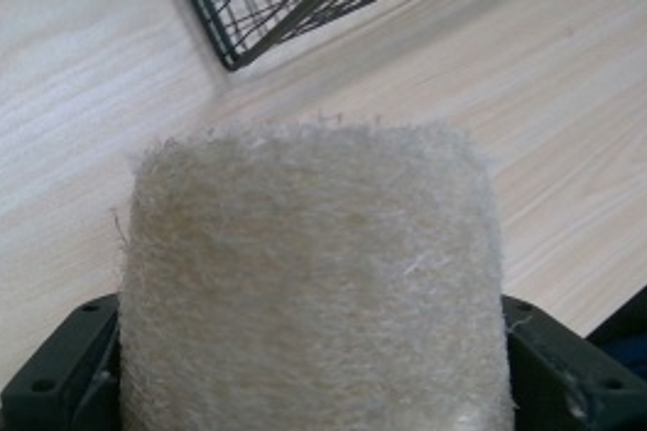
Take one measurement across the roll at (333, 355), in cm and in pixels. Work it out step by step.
Physical span: about 5.6 cm
Edge pixels: (123, 355), (506, 355)
Span in the image = 506 - 123 = 383 px
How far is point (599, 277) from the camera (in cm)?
29.4
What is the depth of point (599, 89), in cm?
28.0
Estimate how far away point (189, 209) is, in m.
0.072
